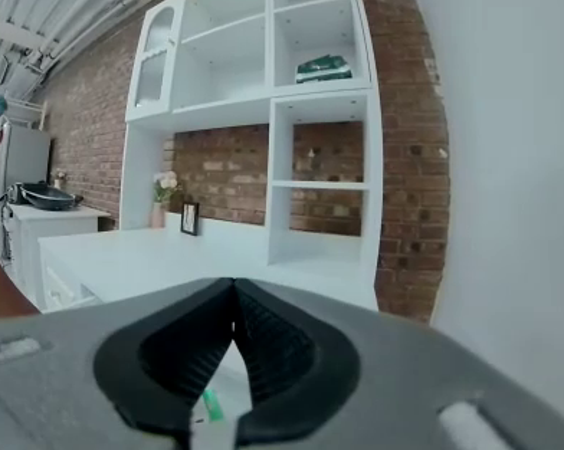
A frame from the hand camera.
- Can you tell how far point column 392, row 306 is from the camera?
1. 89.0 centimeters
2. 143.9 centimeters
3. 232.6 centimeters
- 1
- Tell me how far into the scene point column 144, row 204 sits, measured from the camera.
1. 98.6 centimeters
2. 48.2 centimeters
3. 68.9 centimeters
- 1
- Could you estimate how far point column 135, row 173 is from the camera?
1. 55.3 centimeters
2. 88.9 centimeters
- 2
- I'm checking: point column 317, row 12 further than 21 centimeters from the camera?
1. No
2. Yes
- 2
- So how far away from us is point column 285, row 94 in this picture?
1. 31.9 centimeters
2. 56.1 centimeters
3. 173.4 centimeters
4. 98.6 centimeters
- 2
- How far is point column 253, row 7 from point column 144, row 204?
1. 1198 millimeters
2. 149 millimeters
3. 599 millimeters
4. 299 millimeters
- 1
